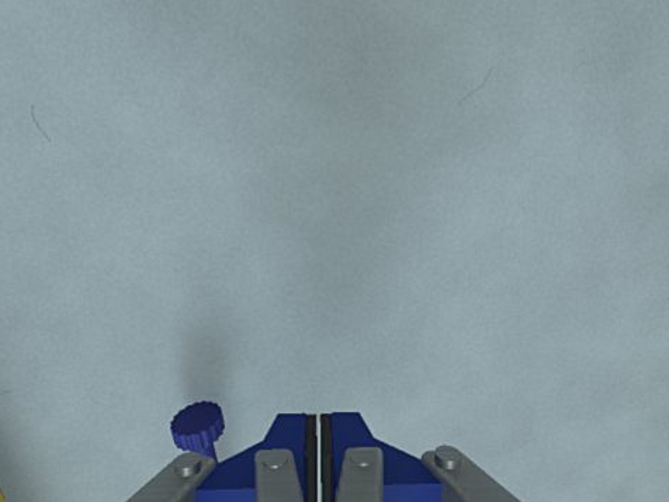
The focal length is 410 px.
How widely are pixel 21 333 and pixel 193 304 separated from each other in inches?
1.52

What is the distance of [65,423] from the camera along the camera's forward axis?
0.101m

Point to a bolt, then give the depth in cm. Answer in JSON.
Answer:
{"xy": [198, 428], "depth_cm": 9.5}

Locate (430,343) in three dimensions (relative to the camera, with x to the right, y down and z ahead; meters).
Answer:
(0.025, 0.024, 0.108)

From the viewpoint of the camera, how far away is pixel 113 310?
0.309 ft

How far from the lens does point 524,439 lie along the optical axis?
0.121 metres

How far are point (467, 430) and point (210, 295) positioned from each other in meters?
0.081

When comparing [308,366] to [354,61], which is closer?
[354,61]

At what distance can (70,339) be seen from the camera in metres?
0.095

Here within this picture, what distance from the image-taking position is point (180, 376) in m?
0.101

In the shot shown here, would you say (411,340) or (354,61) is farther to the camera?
(411,340)

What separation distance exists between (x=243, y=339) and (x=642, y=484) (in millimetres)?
135

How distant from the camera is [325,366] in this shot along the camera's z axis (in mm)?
106

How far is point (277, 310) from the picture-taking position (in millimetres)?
99

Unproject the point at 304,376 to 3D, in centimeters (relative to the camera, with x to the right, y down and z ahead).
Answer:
(-0.8, 3.2, 10.6)

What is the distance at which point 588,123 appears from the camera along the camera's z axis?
0.095 meters

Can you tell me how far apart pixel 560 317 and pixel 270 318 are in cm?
7.5
